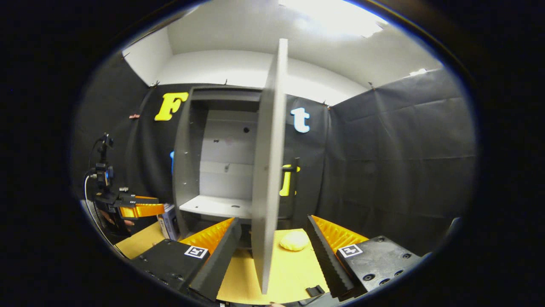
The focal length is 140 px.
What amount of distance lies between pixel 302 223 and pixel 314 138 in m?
0.855

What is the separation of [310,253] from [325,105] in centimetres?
135.9

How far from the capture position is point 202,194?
2.294ft

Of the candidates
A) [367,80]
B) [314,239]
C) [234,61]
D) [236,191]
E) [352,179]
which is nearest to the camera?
[314,239]

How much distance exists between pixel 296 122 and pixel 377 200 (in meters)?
0.916

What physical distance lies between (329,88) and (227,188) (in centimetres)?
147.9

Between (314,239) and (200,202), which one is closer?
(314,239)

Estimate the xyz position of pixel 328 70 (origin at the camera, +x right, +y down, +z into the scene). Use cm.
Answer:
(68.8, -122.4, 130.0)

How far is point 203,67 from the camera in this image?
940 millimetres

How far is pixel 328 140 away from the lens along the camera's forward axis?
45.26 inches

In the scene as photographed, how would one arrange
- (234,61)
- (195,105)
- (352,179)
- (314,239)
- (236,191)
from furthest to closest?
(234,61) > (352,179) > (236,191) > (195,105) > (314,239)

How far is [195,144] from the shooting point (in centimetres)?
63.7

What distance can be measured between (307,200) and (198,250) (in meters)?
1.133

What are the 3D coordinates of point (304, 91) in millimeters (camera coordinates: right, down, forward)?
(303, -718, 1164)

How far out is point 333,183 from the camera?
40.23 inches

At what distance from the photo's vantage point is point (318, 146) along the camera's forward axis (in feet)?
3.732

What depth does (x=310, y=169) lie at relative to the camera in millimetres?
1106

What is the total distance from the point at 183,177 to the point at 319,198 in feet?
3.455

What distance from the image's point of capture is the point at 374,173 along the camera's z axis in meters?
0.721

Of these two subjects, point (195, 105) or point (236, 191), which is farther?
point (236, 191)

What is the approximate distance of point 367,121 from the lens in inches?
31.94

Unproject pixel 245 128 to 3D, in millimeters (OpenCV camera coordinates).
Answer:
(-164, -187, 780)

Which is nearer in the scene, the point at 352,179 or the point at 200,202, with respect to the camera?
the point at 200,202
